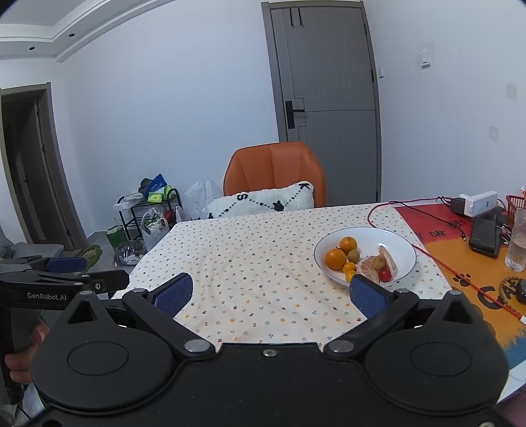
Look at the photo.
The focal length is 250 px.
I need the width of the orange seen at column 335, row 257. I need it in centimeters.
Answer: ~4.2 centimetres
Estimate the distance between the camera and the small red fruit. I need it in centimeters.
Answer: ~39.8 centimetres
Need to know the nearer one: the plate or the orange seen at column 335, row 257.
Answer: the orange
